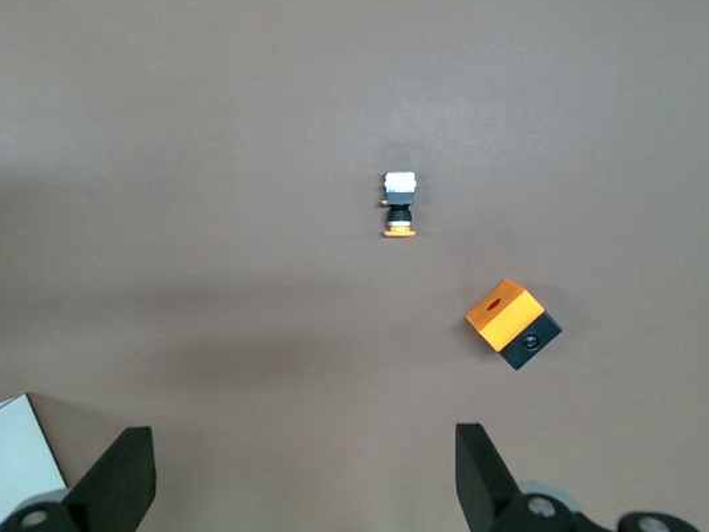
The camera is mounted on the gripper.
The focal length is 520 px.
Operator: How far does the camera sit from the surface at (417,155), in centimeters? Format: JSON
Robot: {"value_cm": 62.9}
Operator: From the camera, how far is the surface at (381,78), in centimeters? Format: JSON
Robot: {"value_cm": 61.5}
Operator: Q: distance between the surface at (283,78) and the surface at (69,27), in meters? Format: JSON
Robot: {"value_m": 0.270}
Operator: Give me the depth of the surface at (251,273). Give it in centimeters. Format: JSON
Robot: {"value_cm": 65.2}
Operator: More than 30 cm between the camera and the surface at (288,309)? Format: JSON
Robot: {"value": true}
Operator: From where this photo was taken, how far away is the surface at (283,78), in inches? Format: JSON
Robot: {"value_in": 24.2}
